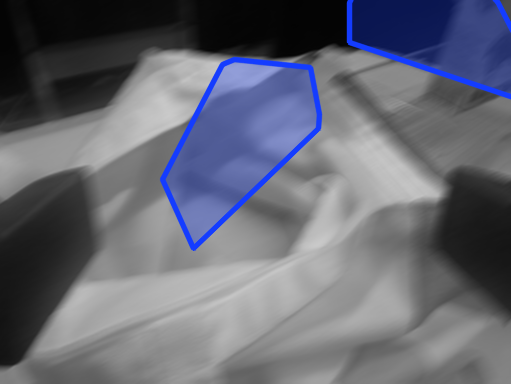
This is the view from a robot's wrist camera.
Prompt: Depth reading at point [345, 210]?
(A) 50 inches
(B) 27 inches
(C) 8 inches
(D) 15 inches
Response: C

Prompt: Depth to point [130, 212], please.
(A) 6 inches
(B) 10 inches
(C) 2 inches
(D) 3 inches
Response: B

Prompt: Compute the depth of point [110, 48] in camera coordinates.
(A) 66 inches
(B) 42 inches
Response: A

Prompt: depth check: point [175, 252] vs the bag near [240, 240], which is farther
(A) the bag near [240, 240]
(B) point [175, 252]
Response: A

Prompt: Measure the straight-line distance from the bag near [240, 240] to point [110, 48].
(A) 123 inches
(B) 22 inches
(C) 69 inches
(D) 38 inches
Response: C

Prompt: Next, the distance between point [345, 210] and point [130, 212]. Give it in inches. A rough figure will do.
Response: 6 inches.

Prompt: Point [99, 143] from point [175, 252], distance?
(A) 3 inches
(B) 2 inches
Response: A

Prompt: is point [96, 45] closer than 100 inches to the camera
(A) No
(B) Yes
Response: B

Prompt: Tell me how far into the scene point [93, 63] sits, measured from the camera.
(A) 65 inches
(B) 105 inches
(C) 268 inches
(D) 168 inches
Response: A

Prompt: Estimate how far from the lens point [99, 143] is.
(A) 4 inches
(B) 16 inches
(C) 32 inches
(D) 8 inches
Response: D

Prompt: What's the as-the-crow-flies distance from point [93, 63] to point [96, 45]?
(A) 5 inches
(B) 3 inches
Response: B

